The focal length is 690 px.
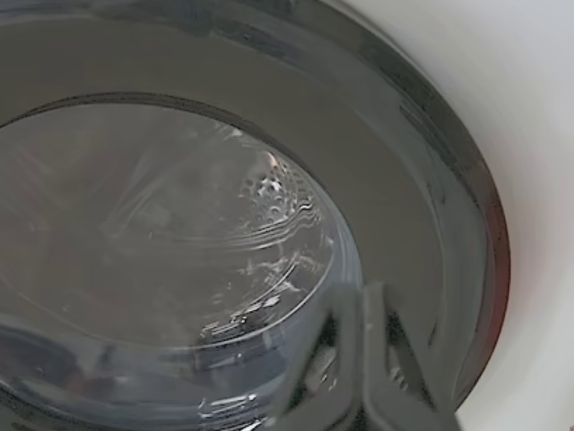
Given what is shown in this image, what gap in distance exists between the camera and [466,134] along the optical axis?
0.381 meters

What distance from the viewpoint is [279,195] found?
0.467 metres

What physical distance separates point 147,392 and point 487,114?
351 mm

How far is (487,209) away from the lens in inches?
16.04

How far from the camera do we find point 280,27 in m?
0.346

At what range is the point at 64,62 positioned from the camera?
0.366 meters

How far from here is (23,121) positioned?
1.378ft

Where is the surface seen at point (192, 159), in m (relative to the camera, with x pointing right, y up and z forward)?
(-0.061, 0.035, 0.450)

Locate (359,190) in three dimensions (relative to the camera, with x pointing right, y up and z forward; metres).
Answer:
(0.044, 0.014, 0.415)

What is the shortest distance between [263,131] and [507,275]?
0.184m

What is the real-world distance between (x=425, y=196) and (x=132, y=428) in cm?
32.6

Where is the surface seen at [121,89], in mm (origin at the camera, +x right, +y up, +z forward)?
(-89, 68, 381)

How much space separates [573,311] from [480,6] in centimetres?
26.3

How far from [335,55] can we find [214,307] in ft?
0.841

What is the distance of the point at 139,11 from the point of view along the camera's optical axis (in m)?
0.343

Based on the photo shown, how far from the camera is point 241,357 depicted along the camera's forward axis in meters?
0.564

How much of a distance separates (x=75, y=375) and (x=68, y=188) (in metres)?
0.178

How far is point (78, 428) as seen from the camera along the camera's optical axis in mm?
569
